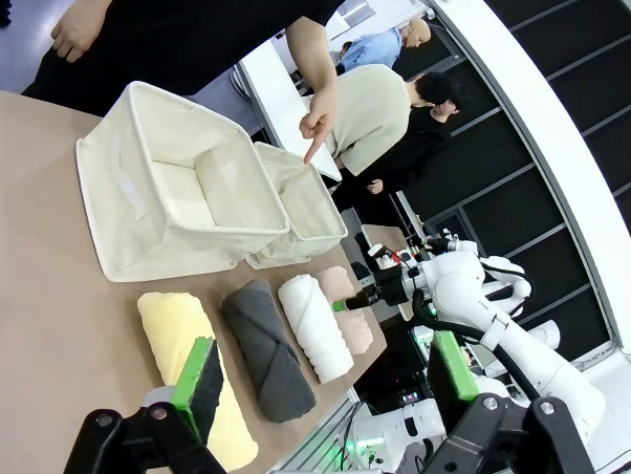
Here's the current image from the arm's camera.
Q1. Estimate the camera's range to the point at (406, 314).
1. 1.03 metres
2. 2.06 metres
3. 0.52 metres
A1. 2

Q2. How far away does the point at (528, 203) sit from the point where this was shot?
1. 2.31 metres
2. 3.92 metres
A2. 2

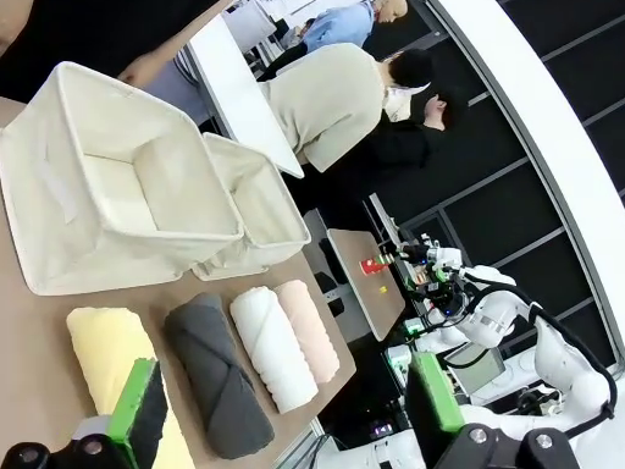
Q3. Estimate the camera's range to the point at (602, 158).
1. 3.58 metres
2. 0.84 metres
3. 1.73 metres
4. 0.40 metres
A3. 1

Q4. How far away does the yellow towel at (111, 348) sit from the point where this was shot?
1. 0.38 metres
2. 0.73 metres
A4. 1

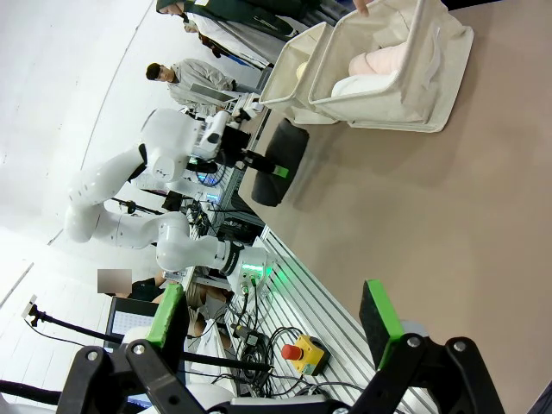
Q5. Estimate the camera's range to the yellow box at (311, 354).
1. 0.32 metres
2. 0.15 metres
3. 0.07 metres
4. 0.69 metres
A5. 4

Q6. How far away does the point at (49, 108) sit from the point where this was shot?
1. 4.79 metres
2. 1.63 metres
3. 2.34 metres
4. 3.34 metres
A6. 4

